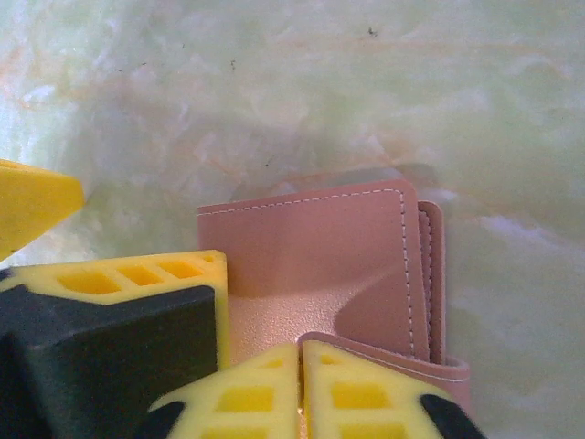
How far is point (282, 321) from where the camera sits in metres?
0.11

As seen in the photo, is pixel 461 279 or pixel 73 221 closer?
pixel 461 279

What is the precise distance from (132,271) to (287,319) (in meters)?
0.05

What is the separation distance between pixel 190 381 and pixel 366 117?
8.7 centimetres

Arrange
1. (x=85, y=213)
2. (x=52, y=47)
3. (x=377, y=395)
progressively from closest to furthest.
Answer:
(x=377, y=395)
(x=85, y=213)
(x=52, y=47)

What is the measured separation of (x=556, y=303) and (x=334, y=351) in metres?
0.06

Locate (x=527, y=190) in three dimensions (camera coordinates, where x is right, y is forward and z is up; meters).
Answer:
(0.059, 0.089, 0.007)

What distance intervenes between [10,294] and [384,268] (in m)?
0.08

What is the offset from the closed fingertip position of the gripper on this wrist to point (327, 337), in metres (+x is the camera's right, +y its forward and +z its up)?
(0.008, 0.011, 0.002)

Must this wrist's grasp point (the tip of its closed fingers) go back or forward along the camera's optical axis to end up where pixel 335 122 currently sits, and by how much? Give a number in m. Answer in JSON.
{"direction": "forward", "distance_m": 0.021}

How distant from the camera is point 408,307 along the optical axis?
3.69 inches

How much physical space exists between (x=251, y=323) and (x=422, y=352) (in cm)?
5.3

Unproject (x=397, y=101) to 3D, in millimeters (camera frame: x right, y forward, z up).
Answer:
(30, 106, 35)

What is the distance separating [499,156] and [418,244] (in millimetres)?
31

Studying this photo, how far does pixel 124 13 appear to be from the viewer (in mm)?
166

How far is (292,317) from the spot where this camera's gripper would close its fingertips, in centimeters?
1.8

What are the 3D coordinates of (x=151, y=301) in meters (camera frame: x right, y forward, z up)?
(-0.029, 0.070, -0.016)

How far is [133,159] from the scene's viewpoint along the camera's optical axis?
0.16 m

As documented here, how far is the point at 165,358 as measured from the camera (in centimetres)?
7.1

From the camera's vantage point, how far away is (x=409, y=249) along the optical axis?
94 mm

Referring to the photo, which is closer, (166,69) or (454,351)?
(454,351)

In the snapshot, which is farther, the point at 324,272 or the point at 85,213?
the point at 85,213

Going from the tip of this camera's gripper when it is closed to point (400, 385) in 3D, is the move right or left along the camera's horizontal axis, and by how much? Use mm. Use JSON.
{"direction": "right", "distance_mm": 18}

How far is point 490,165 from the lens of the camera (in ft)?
0.31

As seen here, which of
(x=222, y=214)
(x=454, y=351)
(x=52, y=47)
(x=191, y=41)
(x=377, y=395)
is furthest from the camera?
(x=52, y=47)

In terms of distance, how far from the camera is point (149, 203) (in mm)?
151

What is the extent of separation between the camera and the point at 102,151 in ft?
0.55
